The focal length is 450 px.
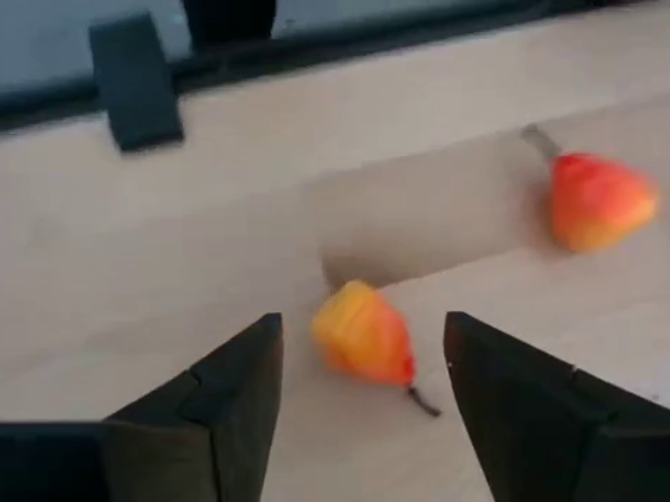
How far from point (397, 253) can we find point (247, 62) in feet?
0.324

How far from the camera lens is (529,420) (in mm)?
71

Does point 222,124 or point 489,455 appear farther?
point 222,124

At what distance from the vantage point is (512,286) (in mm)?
168

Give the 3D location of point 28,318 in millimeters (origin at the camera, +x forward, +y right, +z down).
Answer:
(147, -104, 23)

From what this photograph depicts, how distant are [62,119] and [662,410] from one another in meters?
0.196

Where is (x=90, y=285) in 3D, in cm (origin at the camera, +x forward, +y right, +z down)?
(15.2, -8.5, 1.2)

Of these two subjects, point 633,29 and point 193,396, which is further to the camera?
point 633,29

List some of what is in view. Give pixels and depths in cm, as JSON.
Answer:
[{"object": "small orange-red fruit", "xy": [363, 338], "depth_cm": 13.4}]

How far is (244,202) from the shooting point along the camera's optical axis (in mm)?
166

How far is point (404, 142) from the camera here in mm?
179

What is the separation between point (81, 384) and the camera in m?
0.144

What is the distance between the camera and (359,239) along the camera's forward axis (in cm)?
16.7

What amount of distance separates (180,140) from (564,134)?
0.506ft

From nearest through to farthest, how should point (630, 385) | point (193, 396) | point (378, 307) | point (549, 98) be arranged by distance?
point (193, 396)
point (378, 307)
point (630, 385)
point (549, 98)

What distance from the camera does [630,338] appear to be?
6.57 inches

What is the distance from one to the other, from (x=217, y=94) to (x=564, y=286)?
153 mm

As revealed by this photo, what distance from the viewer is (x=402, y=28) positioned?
19.4 cm
